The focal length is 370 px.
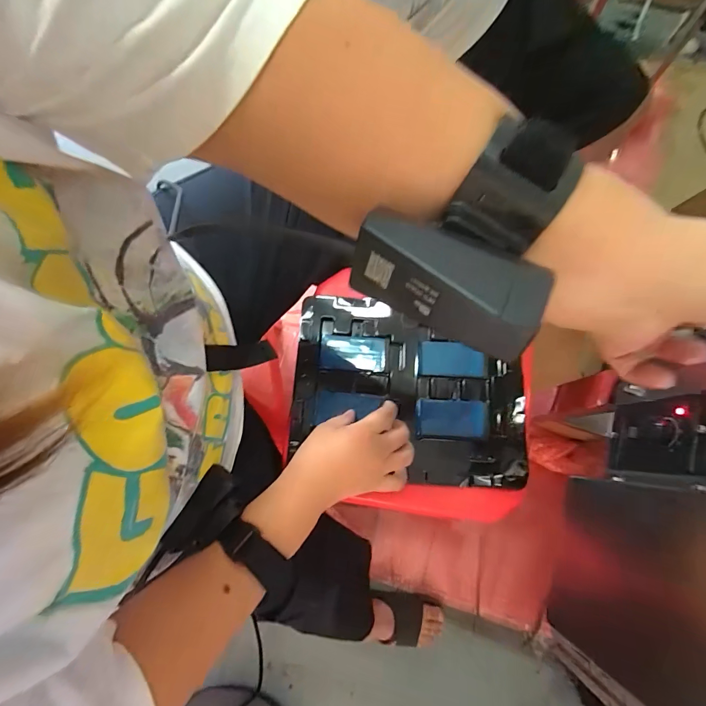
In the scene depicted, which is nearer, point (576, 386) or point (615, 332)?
point (615, 332)

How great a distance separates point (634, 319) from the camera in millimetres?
153

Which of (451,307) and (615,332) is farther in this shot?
(615,332)

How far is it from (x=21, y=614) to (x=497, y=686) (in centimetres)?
101.8

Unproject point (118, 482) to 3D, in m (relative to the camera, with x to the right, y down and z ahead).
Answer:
(-0.109, 0.060, 0.173)

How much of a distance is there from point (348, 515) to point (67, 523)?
0.842 meters

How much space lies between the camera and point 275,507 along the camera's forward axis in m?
0.330

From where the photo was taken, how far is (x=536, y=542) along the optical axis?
83.5 cm

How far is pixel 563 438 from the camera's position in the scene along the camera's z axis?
32.38 inches

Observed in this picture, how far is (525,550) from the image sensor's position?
2.770 feet

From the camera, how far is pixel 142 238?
237mm

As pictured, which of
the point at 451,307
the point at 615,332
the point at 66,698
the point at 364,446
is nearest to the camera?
the point at 451,307

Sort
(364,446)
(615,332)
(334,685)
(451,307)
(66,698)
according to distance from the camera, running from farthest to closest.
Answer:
(334,685)
(364,446)
(66,698)
(615,332)
(451,307)

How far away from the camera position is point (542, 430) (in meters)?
0.847

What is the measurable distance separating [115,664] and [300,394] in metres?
0.280

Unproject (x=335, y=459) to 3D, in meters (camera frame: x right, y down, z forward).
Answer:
(-0.017, 0.101, 0.354)

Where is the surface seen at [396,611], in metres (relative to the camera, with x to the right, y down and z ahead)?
(0.097, 0.577, 0.830)

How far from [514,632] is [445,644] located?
15.7 centimetres

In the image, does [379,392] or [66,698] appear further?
[379,392]

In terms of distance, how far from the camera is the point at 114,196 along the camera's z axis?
21.8 centimetres

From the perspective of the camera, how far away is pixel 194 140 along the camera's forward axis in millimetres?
158

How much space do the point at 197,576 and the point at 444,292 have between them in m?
0.300

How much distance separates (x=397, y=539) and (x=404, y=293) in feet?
2.933
